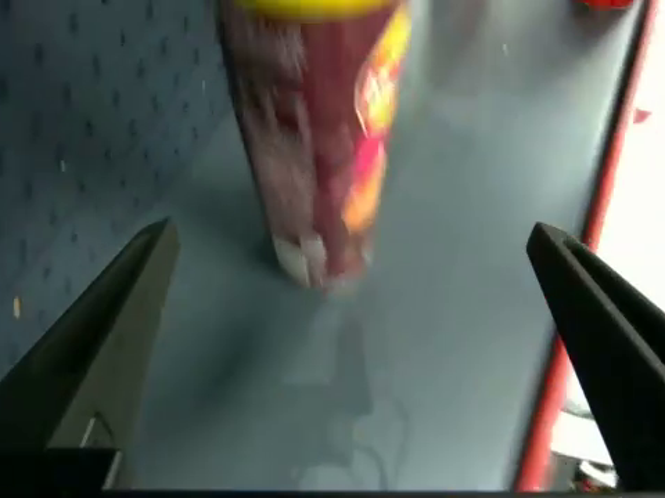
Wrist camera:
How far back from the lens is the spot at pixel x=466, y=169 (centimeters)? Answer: That's 34.6cm.
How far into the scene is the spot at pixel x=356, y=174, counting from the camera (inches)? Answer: It's roughly 8.2in from the lens.
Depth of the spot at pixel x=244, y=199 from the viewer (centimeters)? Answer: About 34.0cm from the camera.
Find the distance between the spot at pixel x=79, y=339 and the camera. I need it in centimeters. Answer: It's roughly 8.5cm from the lens.
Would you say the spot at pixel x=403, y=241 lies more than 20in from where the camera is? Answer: No
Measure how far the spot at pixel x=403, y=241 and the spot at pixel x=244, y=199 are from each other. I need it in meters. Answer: That's roughly 0.121m.
